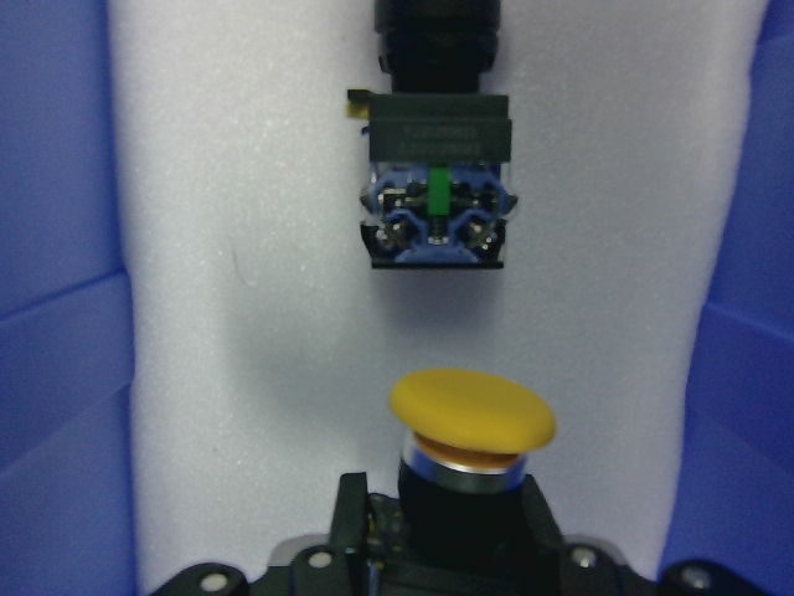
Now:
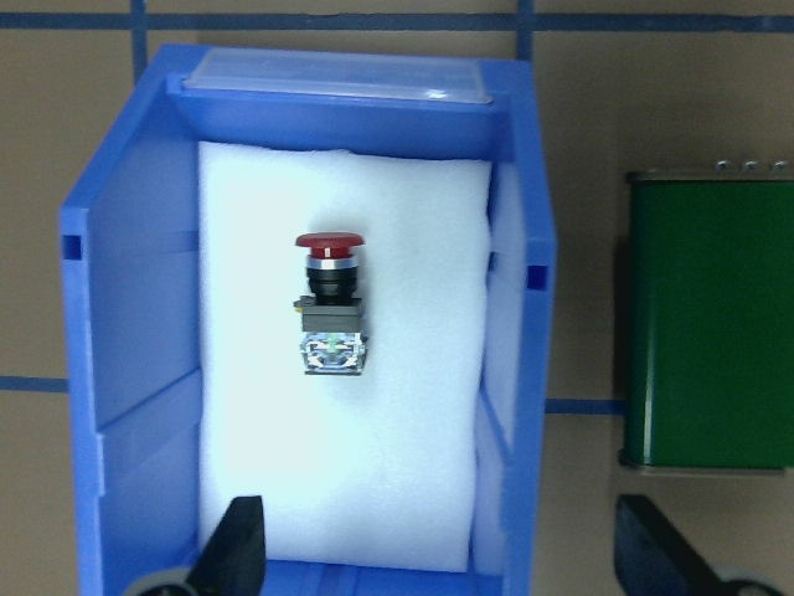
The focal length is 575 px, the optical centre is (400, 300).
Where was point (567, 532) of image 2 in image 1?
hidden
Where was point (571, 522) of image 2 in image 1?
hidden
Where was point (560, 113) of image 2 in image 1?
out of view
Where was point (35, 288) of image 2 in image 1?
out of view
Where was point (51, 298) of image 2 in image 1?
out of view
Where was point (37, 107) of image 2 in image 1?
out of view
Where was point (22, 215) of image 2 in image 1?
out of view
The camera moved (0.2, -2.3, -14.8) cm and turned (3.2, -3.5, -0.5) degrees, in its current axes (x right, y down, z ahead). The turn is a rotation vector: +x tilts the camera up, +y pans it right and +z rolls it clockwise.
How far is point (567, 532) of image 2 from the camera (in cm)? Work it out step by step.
In image 1: hidden, so can't triangulate
Estimated depth ≈ 37.0 cm
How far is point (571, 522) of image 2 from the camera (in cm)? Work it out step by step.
In image 1: hidden, so can't triangulate
Estimated depth ≈ 36.9 cm
